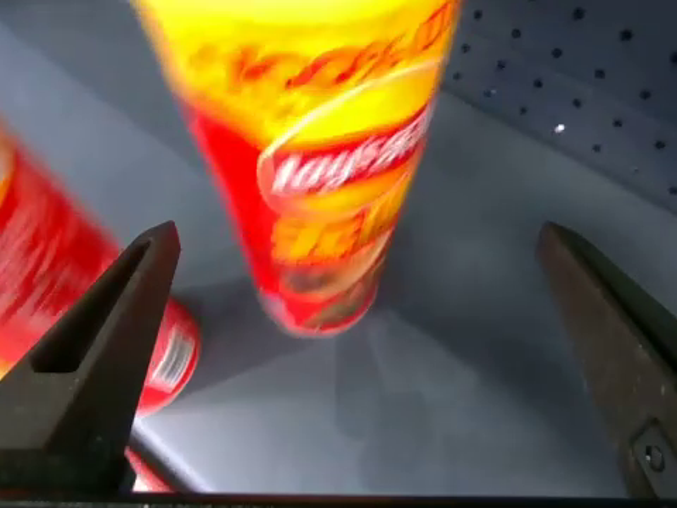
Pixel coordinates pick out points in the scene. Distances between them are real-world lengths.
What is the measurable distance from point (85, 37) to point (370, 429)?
341mm

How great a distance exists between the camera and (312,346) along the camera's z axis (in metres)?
0.243

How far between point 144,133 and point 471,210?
0.715 ft

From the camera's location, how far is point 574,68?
264mm

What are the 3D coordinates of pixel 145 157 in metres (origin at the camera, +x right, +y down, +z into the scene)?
(-0.125, -0.062, 0.294)

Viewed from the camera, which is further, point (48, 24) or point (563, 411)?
point (48, 24)

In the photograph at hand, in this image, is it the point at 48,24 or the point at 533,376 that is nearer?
the point at 533,376

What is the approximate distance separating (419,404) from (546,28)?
0.697 feet

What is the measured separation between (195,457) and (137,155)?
0.620 feet

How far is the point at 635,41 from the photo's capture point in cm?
23.7

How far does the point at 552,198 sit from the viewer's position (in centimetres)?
29.7

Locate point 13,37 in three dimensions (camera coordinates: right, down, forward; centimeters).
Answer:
(-24.5, -16.3, 33.8)

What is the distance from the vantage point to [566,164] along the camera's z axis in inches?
12.17

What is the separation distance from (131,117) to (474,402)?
10.88 inches

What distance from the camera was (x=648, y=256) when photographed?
0.283 m

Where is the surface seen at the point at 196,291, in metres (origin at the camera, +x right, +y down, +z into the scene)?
(-0.079, 0.021, 0.256)

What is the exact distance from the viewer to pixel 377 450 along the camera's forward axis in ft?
0.732

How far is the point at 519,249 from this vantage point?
0.278 metres

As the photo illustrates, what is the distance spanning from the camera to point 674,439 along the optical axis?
75 millimetres

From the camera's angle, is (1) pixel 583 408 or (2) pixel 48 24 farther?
(2) pixel 48 24

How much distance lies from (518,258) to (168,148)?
0.229 metres
